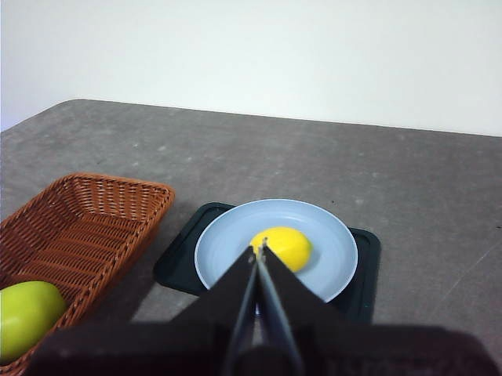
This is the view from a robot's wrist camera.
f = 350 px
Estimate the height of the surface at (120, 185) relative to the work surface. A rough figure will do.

6 cm

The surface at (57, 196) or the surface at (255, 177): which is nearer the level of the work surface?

The surface at (255, 177)

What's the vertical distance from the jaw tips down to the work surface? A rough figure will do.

25 cm

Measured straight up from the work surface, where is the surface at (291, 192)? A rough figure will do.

0 cm

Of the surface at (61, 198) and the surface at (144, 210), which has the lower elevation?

The surface at (144, 210)

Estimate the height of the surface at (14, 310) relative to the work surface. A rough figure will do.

8 cm

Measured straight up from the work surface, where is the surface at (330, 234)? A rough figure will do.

2 cm

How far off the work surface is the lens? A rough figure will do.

35 cm

